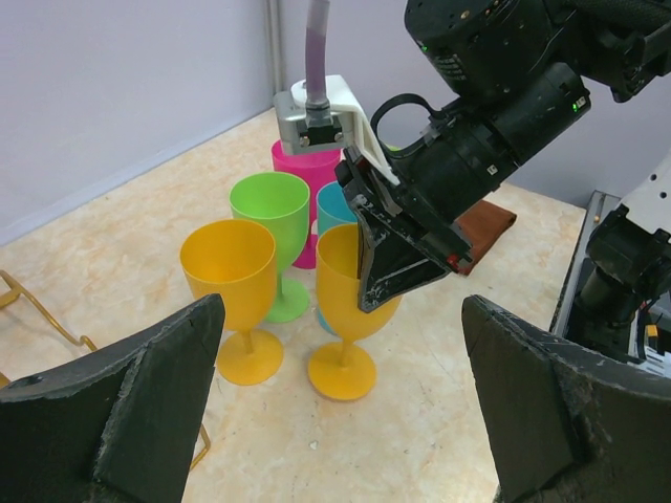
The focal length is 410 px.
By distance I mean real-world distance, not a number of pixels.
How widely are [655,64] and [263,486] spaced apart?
16.40 inches

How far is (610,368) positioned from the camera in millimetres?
81

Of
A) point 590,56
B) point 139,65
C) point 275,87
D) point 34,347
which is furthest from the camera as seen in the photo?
point 275,87

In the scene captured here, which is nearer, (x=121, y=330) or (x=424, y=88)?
(x=121, y=330)

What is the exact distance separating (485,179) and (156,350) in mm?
207

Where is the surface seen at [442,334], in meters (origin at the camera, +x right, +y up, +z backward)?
(0.124, -0.100, -0.497)

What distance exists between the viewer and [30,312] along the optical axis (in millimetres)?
500

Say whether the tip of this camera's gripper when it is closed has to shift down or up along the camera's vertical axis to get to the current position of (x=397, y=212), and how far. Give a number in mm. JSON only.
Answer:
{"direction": "up", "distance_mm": 43}

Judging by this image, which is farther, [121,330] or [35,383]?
[121,330]

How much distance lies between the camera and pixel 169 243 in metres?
0.603

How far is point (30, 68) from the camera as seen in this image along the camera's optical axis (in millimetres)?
566

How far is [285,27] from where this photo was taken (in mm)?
898

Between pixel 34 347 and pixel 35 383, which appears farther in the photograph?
pixel 34 347

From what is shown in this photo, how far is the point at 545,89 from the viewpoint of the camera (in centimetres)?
21.8

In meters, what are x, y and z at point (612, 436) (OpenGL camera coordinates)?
(0.044, -0.030, -0.066)

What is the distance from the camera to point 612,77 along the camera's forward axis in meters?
0.219

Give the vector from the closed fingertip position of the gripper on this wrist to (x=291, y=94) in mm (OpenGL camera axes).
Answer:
(-27, 105, -72)

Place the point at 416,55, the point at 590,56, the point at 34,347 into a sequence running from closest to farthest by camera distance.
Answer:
the point at 590,56, the point at 34,347, the point at 416,55

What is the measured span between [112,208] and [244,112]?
407mm

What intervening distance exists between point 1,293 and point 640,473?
2.166ft

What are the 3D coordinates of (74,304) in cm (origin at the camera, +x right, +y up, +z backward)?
(-33.6, -6.6, -51.2)

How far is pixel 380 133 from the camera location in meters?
0.906

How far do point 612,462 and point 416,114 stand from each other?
33.08 inches

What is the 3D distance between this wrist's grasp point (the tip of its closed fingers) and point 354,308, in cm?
18.9

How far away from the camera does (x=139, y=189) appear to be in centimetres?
70.3

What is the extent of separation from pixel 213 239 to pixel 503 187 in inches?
22.29

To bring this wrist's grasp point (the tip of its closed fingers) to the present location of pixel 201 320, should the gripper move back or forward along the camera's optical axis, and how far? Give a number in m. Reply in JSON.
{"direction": "back", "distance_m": 0.022}
